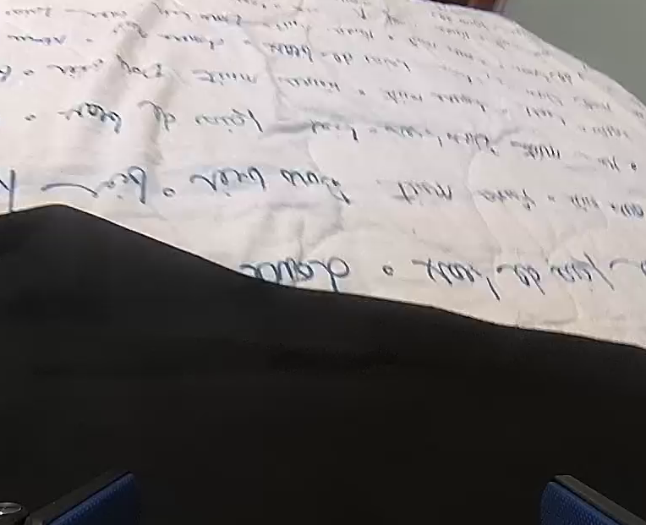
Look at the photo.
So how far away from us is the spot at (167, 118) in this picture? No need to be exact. Approx. 0.33 m
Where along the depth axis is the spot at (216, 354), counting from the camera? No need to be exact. Approx. 0.20 m
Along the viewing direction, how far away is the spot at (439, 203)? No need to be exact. Approx. 0.33 m
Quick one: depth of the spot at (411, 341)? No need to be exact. Approx. 0.23 m
